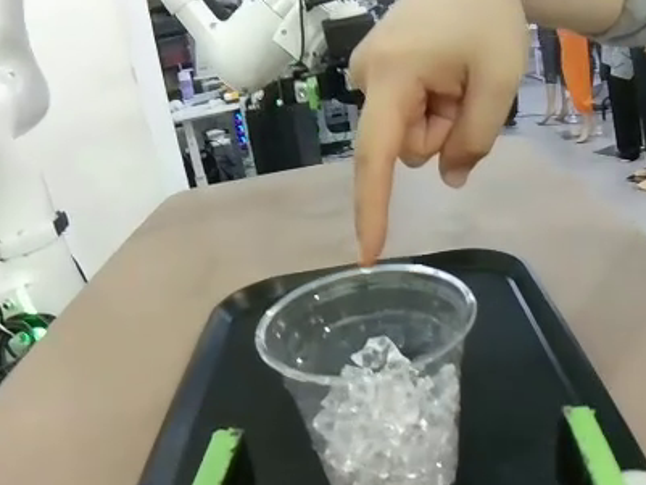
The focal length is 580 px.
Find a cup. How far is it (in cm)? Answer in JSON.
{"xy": [363, 342], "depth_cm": 27.7}
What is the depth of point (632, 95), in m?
3.352
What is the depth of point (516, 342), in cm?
38.3
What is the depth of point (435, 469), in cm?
24.3
